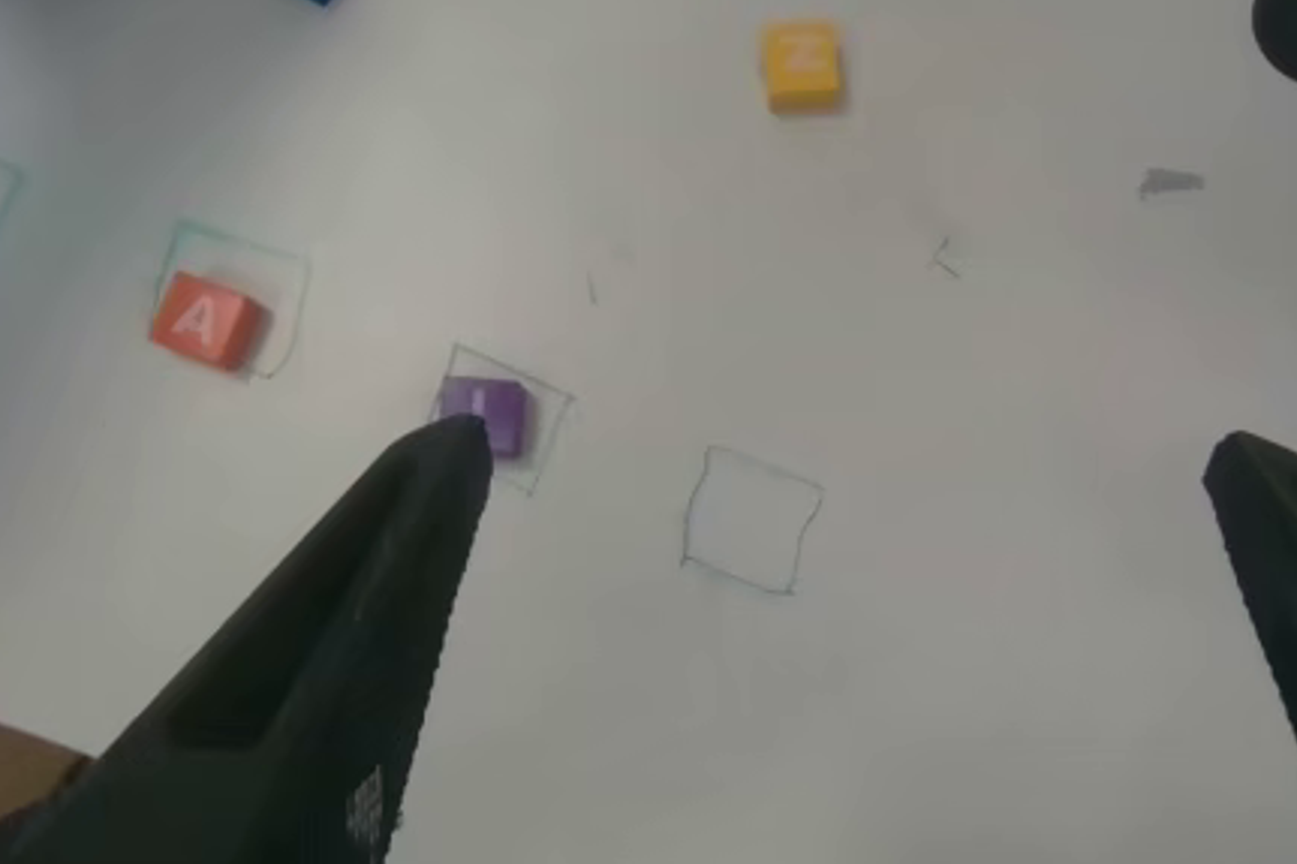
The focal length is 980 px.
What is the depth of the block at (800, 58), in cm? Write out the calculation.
True size ≈ 3.6 cm
Edges: (797, 21), (806, 111)
Size in the image = √((806 − 797)² + (111 − 21)²) = 90 px
Depth = focal length × true size ÷ size in the image = 980 × 3.6 ÷ 90 = 39.2 cm
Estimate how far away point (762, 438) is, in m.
0.40
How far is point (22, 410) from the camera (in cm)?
38.4
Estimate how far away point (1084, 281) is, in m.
0.42
